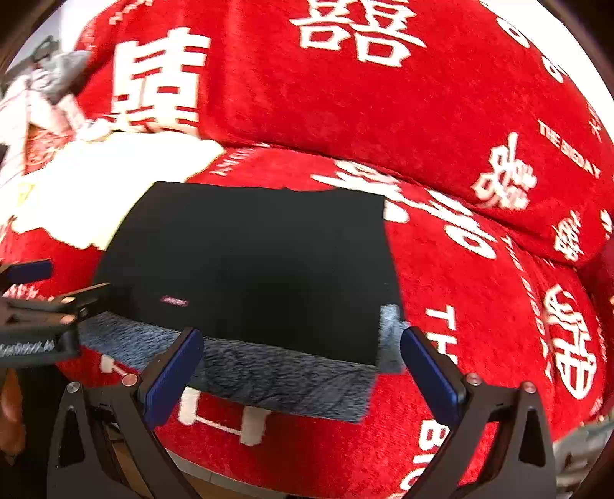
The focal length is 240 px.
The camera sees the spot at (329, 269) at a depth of 17.9 cm.
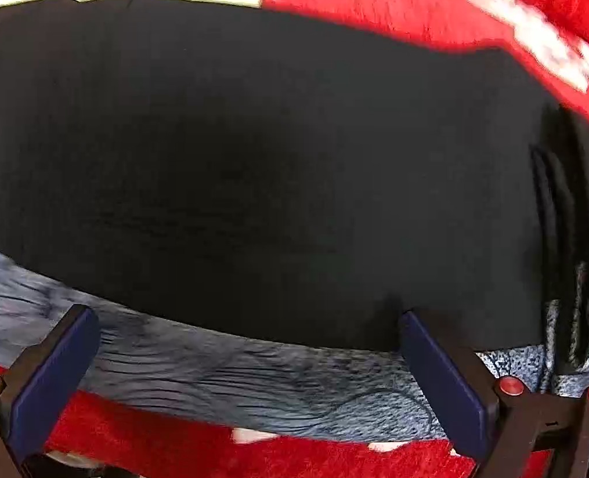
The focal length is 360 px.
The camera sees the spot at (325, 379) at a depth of 12.2 cm.
